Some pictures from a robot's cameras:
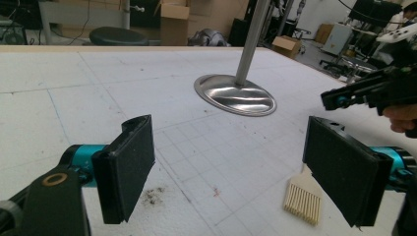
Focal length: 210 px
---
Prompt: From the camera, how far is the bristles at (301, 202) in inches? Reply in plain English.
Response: I'd estimate 8 in.

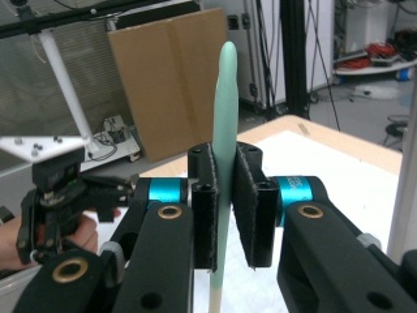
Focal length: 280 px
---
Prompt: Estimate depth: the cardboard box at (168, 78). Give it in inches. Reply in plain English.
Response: I'd say 73 in.

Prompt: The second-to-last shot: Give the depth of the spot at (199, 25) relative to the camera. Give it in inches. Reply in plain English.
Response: 118 in.

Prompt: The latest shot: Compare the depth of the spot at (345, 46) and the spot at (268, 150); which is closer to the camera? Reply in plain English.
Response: Going with the spot at (268, 150).

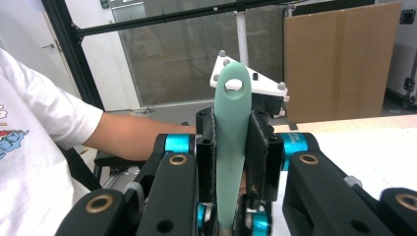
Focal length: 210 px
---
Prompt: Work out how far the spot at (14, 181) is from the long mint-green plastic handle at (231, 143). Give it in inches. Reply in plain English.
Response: About 14 in, straight-line.

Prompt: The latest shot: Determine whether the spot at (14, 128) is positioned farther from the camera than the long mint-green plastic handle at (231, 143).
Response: yes

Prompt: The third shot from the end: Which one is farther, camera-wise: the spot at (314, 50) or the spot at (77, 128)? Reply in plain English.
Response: I'd go with the spot at (314, 50).

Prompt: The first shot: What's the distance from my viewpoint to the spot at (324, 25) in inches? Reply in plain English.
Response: The spot at (324, 25) sits about 167 in away.

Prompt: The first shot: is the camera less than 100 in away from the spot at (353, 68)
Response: yes

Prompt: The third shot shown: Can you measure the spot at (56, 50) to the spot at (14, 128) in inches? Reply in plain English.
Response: Roughly 107 in.

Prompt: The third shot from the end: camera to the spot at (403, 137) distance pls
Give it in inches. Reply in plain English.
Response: That's 15 in.

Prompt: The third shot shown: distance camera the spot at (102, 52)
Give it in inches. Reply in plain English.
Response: Depth: 101 in.

